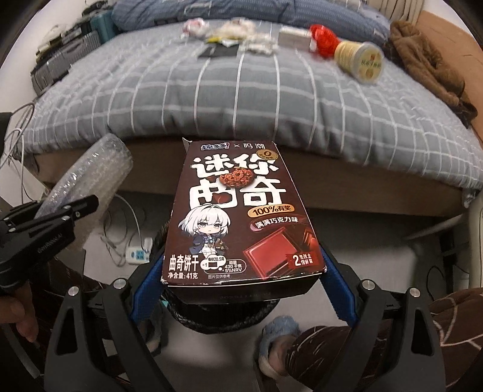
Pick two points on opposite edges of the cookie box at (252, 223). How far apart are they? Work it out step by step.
Physical size ~ 8.8 cm
Opposite edges: (169, 223), (310, 223)
Size in pixels = 310 - 169 = 141 px
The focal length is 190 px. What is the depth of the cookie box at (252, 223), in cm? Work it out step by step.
Distance = focal length * physical size / size in pixels = 190 * 8.8 / 141 = 11.9 cm
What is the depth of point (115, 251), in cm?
57.2
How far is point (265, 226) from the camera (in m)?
0.110
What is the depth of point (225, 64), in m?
0.204
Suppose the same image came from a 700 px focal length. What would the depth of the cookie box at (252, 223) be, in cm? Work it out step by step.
Distance = focal length * physical size / size in pixels = 700 * 8.8 / 141 = 43.7 cm
